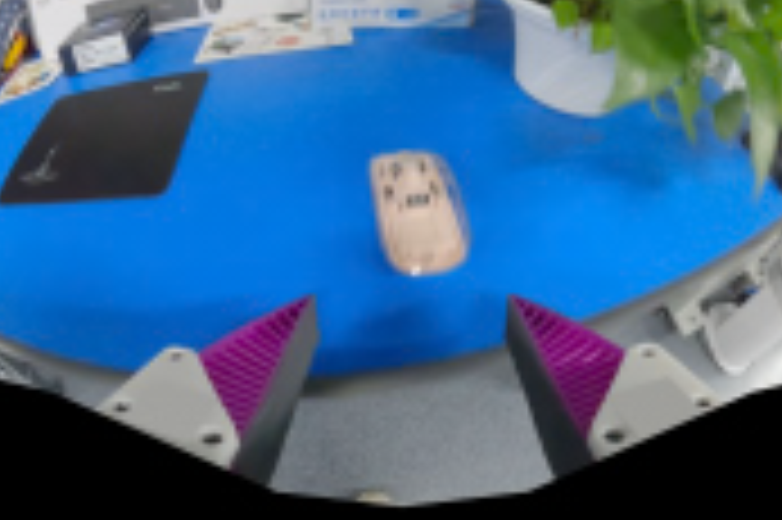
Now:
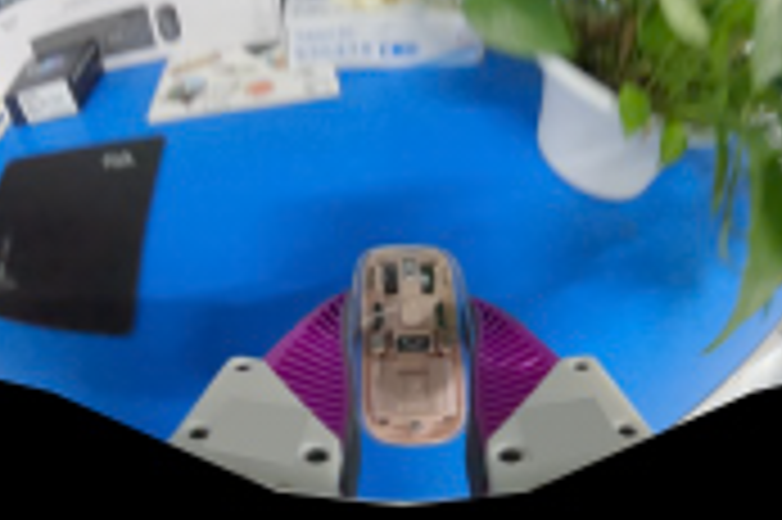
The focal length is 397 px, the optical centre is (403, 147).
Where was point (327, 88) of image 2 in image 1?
[344, 38]
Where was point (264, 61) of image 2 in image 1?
[292, 24]
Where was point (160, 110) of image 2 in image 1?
[204, 56]
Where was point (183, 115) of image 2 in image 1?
[224, 58]
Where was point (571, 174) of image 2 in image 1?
[542, 94]
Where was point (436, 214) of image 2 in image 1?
[425, 116]
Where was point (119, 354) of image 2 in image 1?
[151, 211]
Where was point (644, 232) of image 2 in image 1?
[607, 141]
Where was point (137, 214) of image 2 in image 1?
[183, 118]
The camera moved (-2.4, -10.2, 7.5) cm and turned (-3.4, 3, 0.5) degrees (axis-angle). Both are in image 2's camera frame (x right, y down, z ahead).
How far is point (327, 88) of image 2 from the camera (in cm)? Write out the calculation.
In image 1: (344, 38)
Lens distortion: small
Corrected for the turn = (344, 38) rotated by (3.4, -3, -0.5) degrees = (320, 12)
Disparity in y = 12 - 88 = -76 px
Pixels from centre = 12 - 147 = -135 px
Depth = (focal length * move down - pixels from centre * move ahead) / disparity = (397 * (-10.2) - (-135) * 7.5) / (-76) = (-4049.4 - (-1012.5)) / (-76) = -3036.9 / (-76) = 40.0 cm
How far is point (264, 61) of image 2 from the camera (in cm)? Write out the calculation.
In image 1: (292, 24)
Lens distortion: too large to triangulate
Depth by eye: about 43.6 cm
